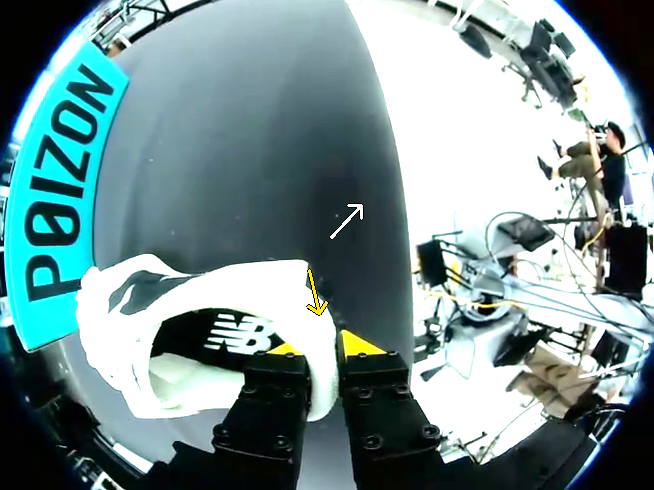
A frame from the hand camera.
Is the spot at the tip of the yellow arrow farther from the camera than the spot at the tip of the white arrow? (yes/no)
No
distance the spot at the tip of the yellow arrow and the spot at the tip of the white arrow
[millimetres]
111 millimeters
